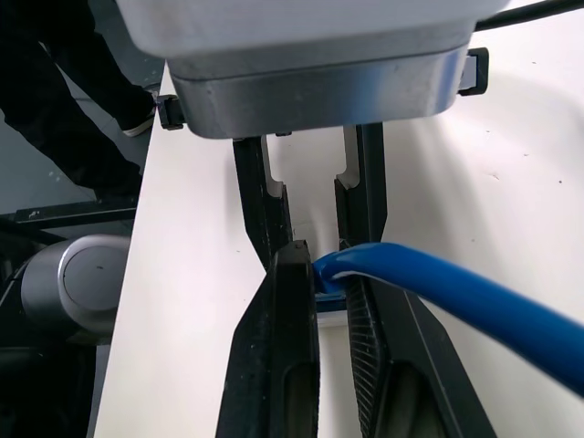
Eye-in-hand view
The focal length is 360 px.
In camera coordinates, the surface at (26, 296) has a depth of 30.3 cm.
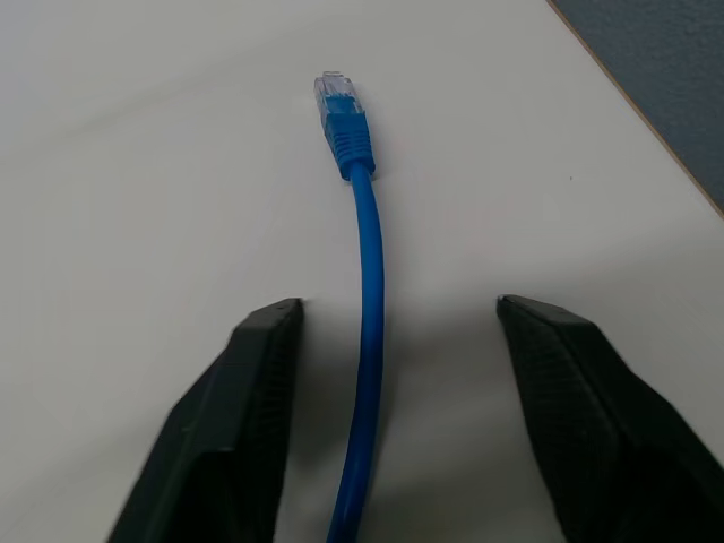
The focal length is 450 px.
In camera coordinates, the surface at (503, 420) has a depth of 9.1 cm.
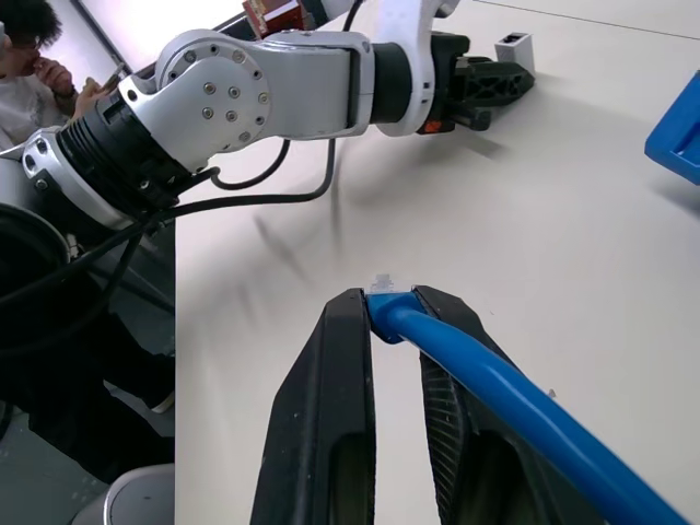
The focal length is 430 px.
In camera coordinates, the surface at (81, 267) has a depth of 24.4 cm.
